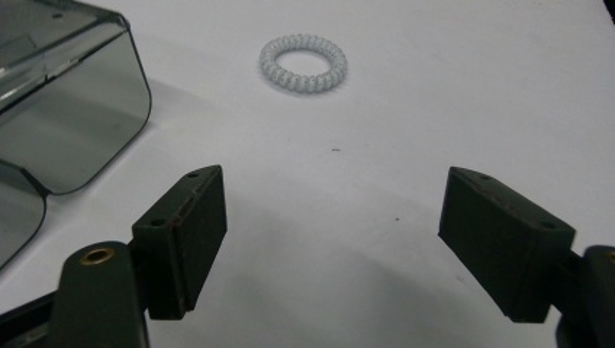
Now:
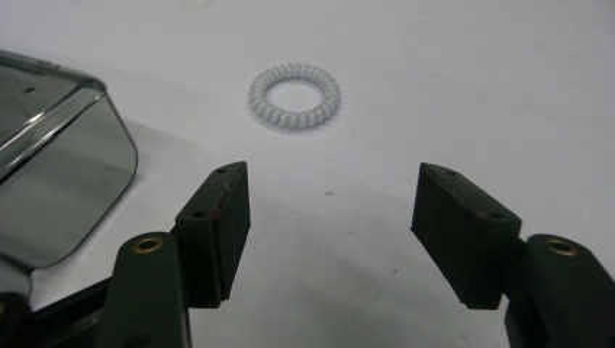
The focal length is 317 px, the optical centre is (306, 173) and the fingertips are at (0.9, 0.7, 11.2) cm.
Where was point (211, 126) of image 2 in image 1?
[221, 85]
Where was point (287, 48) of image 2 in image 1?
[297, 22]
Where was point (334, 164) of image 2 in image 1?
[340, 125]
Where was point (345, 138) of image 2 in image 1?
[352, 104]
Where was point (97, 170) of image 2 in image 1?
[108, 115]
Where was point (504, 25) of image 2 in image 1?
[502, 19]
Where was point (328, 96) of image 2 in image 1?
[336, 64]
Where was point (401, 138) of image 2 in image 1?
[404, 108]
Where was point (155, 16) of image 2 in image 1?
out of view
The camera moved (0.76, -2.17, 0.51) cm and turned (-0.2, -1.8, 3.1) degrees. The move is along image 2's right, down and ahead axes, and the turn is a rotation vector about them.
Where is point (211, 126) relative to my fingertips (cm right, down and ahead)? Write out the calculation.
Match in image 1: (221, 85)
Lens distortion: small
Corrected for the turn = (221, 85) rotated by (0.2, 1.8, -3.1) degrees = (227, 89)
Shift in y = 89 − 126 = -37 px
Pixels from centre = 89 − 173 = -84 px
Depth = (focal length × move down − pixels from centre × move ahead) ÷ shift = (317 × (-2.17) − (-84) × 0.51) ÷ (-37) = (-687.89 − (-42.84)) ÷ (-37) = -645.05 ÷ (-37) = 17.4 cm
Right of the camera = (x − centre x) × depth ÷ focal length = (211 − 306) × 17.4 ÷ 317 = -5.2 cm
Down from the camera = (y − centre y) × depth ÷ focal length = (126 − 173) × 17.4 ÷ 317 = -2.6 cm
Offset = (right, down, depth) − fingertips = (-5.2, -2.6, 17.4) − (0.9, 0.7, 11.2) = (-6.1, -3.3, 6.2) cm
Is that point where the fingertips would close? no
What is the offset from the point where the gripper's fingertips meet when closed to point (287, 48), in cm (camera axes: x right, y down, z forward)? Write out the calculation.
Match in image 1: (297, 22)
Lens distortion: small
Corrected for the turn = (297, 22) rotated by (0.2, 1.8, -3.1) degrees = (299, 21)
Shift in y = 21 − 48 = -27 px
Pixels from centre = 21 − 173 = -152 px
Depth = (focal length × move down − pixels from centre × move ahead) ÷ shift = (317 × (-2.17) − (-152) × 0.51) ÷ (-27) = (-687.89 − (-77.52)) ÷ (-27) = -610.37 ÷ (-27) = 22.6 cm
Right of the camera = (x − centre x) × depth ÷ focal length = (287 − 306) × 22.6 ÷ 317 = -1.4 cm
Down from the camera = (y − centre y) × depth ÷ focal length = (48 − 173) × 22.6 ÷ 317 = -8.9 cm
Offset = (right, down, depth) − fingertips = (-1.4, -8.9, 22.6) − (0.9, 0.7, 11.2) = (-2.3, -9.6, 11.4) cm
Is that point where the fingertips would close? no
